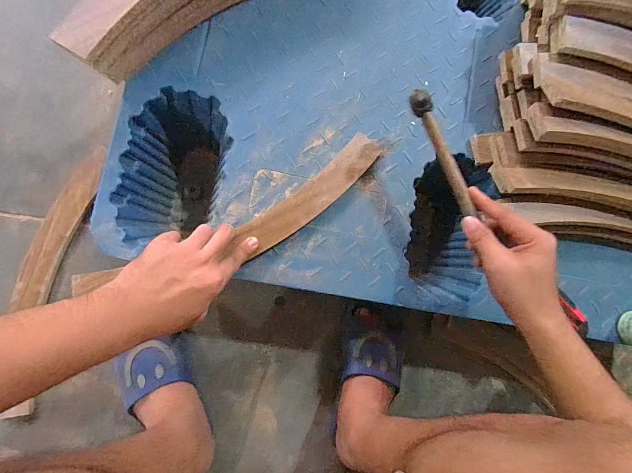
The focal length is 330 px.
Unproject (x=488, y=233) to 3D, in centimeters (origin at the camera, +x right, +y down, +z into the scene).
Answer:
(20.1, -0.3, 38.8)

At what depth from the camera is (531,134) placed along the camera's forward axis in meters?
0.459

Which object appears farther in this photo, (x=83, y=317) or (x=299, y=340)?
(x=299, y=340)

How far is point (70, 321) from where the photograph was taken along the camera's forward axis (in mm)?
276

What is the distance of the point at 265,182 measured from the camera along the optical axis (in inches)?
18.71

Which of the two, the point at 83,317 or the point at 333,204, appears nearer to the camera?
the point at 83,317

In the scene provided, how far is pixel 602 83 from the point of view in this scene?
0.476m

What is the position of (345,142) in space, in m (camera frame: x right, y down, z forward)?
(0.044, -0.140, 0.495)

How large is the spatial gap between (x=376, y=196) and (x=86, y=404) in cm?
57.8

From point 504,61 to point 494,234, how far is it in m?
0.284

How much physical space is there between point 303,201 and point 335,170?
0.213 feet

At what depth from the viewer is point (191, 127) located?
1.722 feet

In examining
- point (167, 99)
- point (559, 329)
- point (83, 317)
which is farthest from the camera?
point (167, 99)

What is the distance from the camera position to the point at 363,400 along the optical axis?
522 millimetres

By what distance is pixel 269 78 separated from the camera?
1.624 ft

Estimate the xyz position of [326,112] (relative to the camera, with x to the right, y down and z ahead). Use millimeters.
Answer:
(16, -186, 499)

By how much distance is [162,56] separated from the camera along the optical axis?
0.476 metres

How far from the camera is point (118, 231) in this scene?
1.449 feet

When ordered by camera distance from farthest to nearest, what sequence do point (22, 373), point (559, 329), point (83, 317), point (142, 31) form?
point (142, 31) → point (559, 329) → point (83, 317) → point (22, 373)

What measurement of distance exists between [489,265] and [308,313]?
0.334 meters

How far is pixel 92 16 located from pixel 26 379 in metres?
0.381

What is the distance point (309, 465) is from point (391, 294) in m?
0.349

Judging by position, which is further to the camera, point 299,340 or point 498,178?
point 299,340
